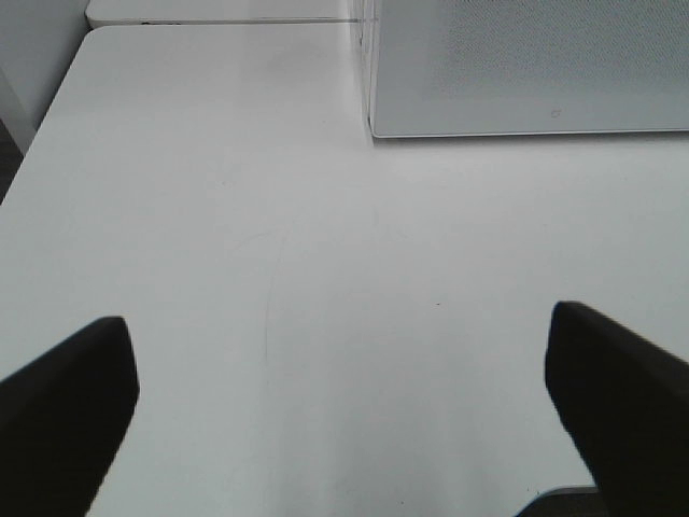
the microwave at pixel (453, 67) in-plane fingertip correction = 0.104m right, 0.044m up
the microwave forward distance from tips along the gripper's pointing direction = 0.389m
